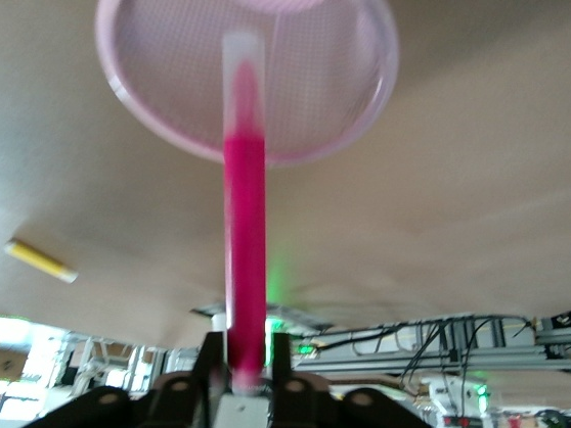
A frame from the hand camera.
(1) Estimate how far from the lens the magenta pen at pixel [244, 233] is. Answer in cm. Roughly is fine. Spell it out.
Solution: Fourteen centimetres.
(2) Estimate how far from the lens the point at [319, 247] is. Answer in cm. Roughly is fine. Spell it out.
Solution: Forty-six centimetres.
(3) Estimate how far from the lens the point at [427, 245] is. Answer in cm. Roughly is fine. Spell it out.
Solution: Forty-three centimetres.
